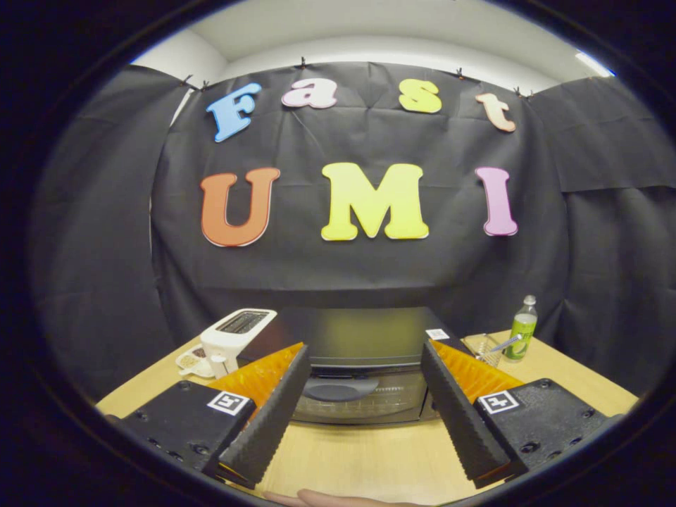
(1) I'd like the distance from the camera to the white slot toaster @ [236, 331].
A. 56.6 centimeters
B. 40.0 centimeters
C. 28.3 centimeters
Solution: B
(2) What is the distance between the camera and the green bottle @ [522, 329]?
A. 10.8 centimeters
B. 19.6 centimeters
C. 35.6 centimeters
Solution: C
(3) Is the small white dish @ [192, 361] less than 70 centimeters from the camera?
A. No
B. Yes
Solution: B
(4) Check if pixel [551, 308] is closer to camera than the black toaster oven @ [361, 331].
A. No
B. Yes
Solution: A
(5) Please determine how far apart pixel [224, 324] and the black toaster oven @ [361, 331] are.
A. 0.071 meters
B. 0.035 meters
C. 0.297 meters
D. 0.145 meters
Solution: C
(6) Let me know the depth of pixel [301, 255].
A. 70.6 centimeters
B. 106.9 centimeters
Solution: A
